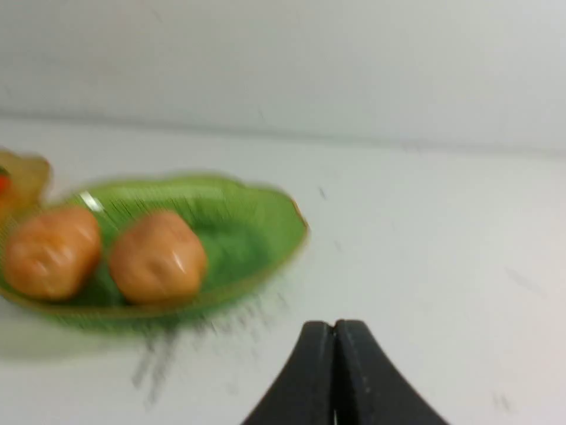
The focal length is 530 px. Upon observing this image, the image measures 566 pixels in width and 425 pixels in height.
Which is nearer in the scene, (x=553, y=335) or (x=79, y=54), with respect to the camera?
(x=553, y=335)

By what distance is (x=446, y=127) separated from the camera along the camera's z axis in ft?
2.416

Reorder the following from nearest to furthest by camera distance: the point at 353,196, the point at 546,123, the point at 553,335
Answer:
1. the point at 553,335
2. the point at 353,196
3. the point at 546,123

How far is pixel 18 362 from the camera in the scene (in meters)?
0.352

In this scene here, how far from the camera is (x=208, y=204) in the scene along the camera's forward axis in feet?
1.765

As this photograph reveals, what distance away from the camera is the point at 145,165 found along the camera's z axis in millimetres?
695

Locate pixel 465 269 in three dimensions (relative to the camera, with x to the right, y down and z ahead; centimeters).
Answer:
(15.7, 4.9, 45.1)

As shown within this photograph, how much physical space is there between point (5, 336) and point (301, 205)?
30.3cm

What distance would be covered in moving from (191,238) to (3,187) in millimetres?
289

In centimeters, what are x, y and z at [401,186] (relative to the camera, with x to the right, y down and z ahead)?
(14.0, -3.0, 62.4)

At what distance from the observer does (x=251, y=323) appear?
1.270ft

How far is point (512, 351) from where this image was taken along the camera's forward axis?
0.353 metres

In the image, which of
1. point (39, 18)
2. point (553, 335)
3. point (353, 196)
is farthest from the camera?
point (39, 18)

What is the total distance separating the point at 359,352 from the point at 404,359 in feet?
0.878

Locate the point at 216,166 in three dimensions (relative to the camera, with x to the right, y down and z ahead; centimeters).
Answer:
(-8.5, -5.9, 69.4)

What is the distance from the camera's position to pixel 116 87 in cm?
82.1

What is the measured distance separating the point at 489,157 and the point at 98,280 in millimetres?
520

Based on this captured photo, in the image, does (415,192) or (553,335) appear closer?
(553,335)

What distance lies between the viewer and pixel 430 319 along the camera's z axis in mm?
388

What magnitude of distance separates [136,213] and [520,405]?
375mm

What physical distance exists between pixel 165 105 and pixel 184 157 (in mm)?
136

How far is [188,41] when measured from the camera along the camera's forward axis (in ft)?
2.490
